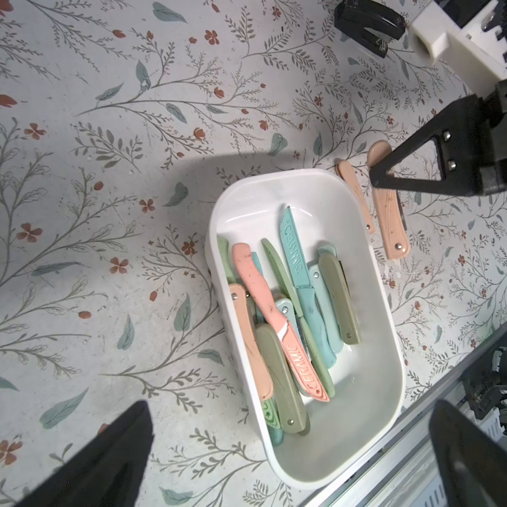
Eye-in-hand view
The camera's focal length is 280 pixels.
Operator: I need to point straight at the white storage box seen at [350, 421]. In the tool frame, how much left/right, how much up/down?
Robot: 0.063 m to the right / 0.189 m down
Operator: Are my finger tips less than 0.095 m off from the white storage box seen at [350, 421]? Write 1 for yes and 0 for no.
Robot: 0
